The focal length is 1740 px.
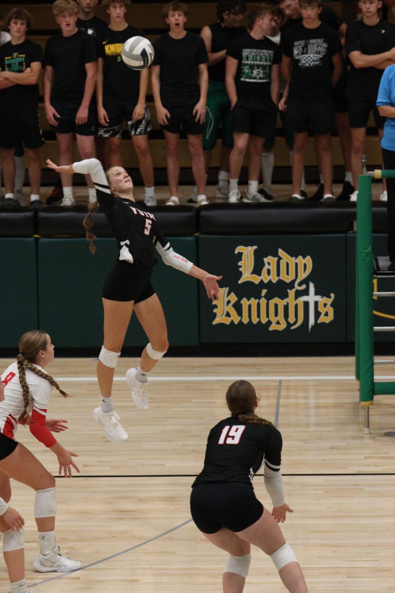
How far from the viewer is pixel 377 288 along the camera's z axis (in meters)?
18.3

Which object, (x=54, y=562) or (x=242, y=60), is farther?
(x=242, y=60)

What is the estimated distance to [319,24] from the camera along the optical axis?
1883 cm

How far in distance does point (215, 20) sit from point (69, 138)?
571 centimetres

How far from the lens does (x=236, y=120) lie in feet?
63.0

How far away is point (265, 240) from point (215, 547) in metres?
8.74

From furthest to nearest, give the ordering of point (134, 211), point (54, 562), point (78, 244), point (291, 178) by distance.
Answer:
point (291, 178) > point (78, 244) > point (134, 211) > point (54, 562)

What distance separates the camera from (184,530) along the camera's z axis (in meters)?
10.4

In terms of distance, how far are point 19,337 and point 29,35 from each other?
23.0ft

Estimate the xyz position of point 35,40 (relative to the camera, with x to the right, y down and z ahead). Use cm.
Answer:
(-223, -353, 2397)

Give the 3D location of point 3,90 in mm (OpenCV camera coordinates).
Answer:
(-2159, -2286, 19344)

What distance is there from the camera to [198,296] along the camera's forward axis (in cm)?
1883

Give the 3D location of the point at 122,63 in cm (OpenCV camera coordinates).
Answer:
(-82, -255, 1905)

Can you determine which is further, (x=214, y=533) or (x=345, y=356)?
(x=345, y=356)

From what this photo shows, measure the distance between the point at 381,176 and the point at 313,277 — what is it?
558 centimetres

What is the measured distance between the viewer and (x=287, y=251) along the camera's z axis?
18.5 m

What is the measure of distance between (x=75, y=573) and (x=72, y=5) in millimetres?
10682

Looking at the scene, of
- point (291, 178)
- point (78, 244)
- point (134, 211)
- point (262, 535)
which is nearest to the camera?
point (262, 535)

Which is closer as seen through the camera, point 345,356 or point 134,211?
point 134,211

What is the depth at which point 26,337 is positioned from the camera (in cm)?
898

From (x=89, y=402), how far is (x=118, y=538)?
5.50 meters

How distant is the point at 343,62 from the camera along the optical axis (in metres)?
19.3

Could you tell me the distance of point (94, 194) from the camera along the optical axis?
19.4 meters
